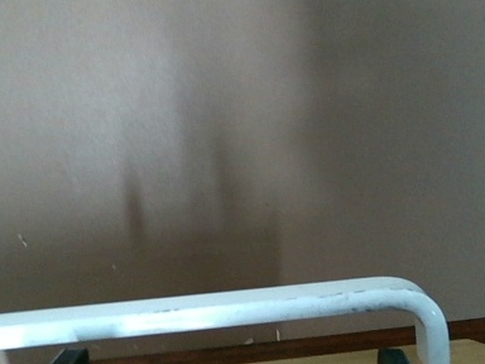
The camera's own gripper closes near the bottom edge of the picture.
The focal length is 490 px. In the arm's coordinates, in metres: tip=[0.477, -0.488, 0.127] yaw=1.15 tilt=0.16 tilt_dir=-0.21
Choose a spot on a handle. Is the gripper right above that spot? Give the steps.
Handle: pixel (186, 311)
Spot straight below the gripper: (234, 362)
Offset right in the picture ≈ -0.013 m
Offset up in the picture ≈ 0.024 m
Picture right, in the arm's axes = (cos(yaw), sin(yaw)) = (cos(1.15), sin(1.15)) = (0.408, 0.913)
Picture up, in the arm's axes = (-sin(yaw), cos(yaw)) = (-0.913, 0.408)
Move = offset right × picture right + offset up × picture up = -0.013 × (0.408, 0.913) + 0.024 × (-0.913, 0.408) = (-0.027, -0.002) m
Goal = tip + move = (0.477, -0.488) + (-0.027, -0.002) = (0.450, -0.490) m
Length of the move = √((-0.027)² + (-0.002)²) = 0.027 m
Lined up (within 0.02 m)? 0.027 ≥ 0.02, so no
